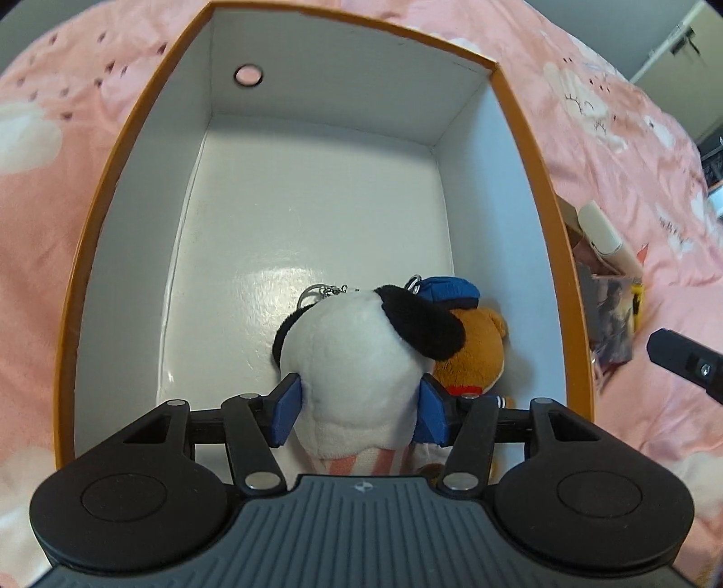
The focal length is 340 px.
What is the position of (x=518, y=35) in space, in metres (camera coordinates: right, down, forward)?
(0.222, -0.382, 0.330)

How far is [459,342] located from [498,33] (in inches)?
17.45

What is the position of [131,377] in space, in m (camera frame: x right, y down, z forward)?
(-0.113, 0.036, 0.134)

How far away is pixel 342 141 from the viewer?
26.1 cm

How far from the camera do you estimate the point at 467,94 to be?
224 mm

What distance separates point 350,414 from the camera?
124mm

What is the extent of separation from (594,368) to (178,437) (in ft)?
1.088

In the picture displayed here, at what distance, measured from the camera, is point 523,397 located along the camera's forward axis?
0.561 feet

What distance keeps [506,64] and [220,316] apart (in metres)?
0.417

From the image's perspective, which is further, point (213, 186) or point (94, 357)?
point (213, 186)

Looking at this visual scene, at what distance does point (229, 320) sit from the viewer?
199mm

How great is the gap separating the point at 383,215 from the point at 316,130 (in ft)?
0.313

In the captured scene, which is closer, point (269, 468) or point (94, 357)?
point (269, 468)

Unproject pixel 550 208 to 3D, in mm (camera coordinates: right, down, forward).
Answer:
(102, -52, 159)

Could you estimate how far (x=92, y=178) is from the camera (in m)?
0.159

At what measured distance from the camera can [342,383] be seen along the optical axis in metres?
0.129

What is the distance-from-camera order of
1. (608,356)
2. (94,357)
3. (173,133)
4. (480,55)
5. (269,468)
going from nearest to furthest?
1. (269,468)
2. (94,357)
3. (173,133)
4. (480,55)
5. (608,356)

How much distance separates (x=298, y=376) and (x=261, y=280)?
97 millimetres

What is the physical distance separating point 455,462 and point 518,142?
19.3cm

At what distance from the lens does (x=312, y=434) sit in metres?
0.129

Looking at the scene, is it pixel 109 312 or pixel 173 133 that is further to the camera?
pixel 173 133

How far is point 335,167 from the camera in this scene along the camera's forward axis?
25.3 cm

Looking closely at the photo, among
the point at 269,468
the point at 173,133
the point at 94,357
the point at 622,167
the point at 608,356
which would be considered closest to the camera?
the point at 269,468
